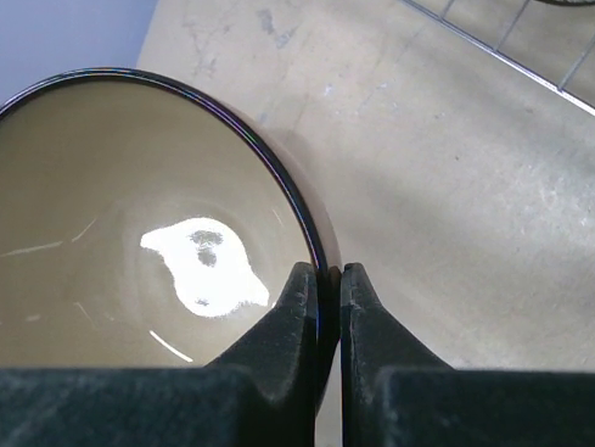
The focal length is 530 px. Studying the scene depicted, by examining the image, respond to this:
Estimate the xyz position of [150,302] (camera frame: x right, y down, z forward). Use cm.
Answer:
(-5.1, 2.8, 18.8)

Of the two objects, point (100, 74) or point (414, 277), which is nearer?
point (100, 74)

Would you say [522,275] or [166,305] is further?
[522,275]

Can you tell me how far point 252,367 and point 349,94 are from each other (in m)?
0.304

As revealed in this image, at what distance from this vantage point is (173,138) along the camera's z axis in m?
0.163

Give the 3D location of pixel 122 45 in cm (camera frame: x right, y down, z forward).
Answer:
(-23.4, -23.8, 72.2)

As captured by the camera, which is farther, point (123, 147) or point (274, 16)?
point (274, 16)

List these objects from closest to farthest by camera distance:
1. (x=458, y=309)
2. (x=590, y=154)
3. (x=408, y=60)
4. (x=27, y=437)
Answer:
(x=27, y=437) → (x=590, y=154) → (x=458, y=309) → (x=408, y=60)

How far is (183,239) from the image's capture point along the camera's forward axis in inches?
7.24

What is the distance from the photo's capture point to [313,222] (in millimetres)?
130

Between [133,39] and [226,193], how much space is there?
0.636 m

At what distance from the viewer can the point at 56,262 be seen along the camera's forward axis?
0.606 ft

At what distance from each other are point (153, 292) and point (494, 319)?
6.27 inches

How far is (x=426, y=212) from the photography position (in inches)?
11.52

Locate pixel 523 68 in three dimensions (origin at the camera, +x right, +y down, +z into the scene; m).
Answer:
(0.113, -0.077, 0.255)

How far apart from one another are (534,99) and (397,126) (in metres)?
0.089

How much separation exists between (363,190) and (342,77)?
89mm

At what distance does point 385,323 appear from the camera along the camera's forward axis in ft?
0.317

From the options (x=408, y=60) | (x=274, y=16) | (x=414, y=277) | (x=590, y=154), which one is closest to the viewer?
(x=590, y=154)

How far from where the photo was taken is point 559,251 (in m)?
0.230

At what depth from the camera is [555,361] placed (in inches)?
8.80

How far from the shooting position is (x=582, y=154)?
0.228m

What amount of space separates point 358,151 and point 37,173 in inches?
8.40
